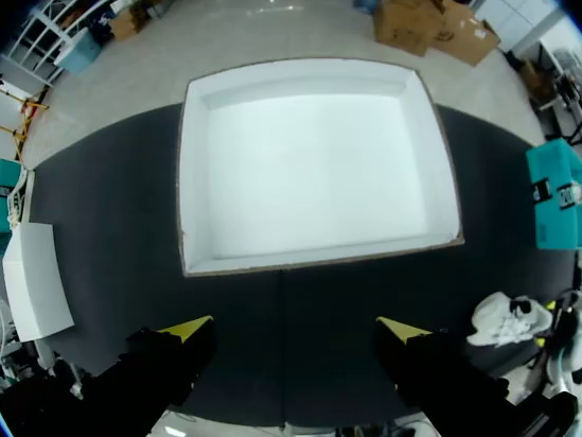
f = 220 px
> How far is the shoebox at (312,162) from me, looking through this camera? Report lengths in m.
approx. 0.359 m
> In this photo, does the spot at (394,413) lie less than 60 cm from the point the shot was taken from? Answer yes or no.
yes
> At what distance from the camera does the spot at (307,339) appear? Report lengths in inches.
approx. 13.2 in
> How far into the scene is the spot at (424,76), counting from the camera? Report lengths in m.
approx. 0.987 m
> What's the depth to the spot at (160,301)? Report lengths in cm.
approx. 34.7 cm
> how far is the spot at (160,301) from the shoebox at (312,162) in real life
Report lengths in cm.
approx. 37.0 cm
